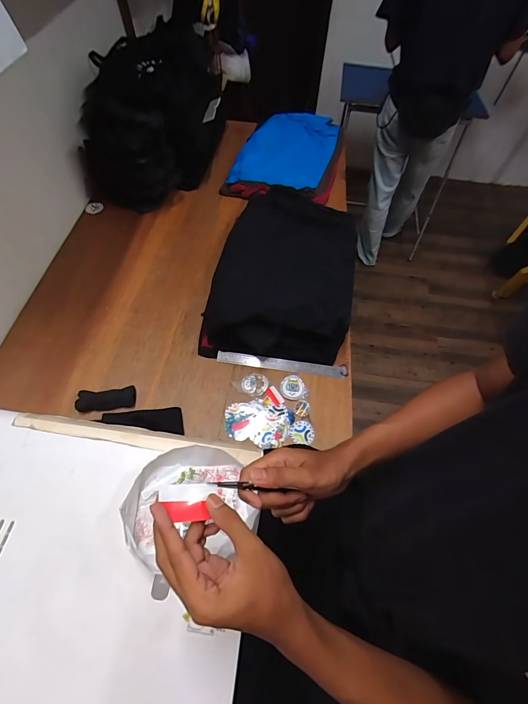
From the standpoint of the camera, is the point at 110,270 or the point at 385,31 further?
the point at 385,31

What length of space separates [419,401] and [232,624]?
337mm

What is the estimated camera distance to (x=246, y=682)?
497 mm

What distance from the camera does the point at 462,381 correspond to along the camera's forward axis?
1.451 ft

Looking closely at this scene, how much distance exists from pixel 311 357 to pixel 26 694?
712mm

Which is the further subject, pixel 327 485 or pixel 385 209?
pixel 385 209

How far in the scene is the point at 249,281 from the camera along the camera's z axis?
0.791 metres

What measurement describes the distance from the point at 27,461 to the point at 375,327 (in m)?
1.740

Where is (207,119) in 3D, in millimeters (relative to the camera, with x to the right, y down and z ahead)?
(-194, -795, 1103)

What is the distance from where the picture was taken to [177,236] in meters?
1.024

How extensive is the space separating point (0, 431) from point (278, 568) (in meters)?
0.524

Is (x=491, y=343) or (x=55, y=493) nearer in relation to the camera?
(x=55, y=493)

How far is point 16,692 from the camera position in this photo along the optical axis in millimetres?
395

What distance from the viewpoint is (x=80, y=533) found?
48.6 centimetres

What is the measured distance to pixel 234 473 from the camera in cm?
53.4

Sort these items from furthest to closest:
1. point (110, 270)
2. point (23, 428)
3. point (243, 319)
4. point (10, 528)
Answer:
1. point (110, 270)
2. point (243, 319)
3. point (23, 428)
4. point (10, 528)

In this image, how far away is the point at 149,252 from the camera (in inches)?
38.48

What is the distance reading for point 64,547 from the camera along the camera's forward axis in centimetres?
47.7

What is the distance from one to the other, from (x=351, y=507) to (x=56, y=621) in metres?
0.436

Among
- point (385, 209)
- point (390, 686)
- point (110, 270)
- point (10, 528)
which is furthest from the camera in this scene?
point (385, 209)

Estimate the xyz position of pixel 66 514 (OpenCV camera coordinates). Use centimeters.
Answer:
(-30.5, 25.0, 49.6)

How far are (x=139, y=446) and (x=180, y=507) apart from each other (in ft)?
0.883

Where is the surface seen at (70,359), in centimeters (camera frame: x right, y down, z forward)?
(-48.4, 2.0, 80.6)
